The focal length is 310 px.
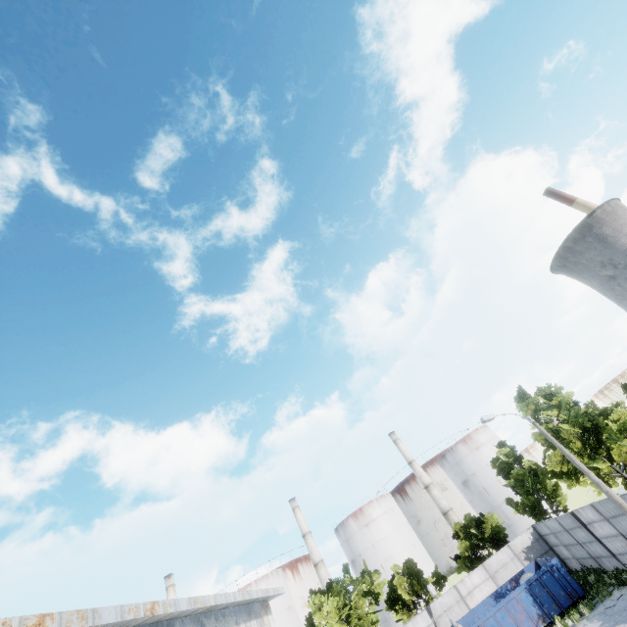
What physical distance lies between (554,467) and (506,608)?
32.3ft

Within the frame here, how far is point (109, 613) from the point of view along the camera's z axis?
13.4 feet

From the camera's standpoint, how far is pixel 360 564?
176 ft

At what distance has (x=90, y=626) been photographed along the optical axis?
379 centimetres

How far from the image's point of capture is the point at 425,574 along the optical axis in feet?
167

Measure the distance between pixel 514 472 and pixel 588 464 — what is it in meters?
13.4

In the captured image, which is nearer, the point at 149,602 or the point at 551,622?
the point at 149,602

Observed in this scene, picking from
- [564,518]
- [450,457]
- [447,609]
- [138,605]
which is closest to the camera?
[138,605]

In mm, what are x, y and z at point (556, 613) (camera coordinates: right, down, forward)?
(15640, 19291, 20141)

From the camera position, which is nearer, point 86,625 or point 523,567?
point 86,625

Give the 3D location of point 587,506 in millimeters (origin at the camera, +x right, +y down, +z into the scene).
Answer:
(17783, 12566, 20359)

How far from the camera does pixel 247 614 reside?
823 centimetres

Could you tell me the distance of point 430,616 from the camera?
2597 cm

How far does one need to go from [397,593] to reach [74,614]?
36.5m

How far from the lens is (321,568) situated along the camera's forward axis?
54.2m

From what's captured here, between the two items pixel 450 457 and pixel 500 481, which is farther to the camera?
pixel 450 457

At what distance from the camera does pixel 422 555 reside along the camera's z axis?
175 feet

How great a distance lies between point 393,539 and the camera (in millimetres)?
53750

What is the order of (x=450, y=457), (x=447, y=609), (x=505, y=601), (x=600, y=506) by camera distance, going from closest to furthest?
(x=600, y=506) → (x=505, y=601) → (x=447, y=609) → (x=450, y=457)

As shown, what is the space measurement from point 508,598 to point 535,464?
1403 centimetres

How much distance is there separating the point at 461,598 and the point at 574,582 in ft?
31.6

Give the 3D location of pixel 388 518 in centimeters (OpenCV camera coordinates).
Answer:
(1343, 3679, 5619)

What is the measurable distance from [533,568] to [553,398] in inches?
559
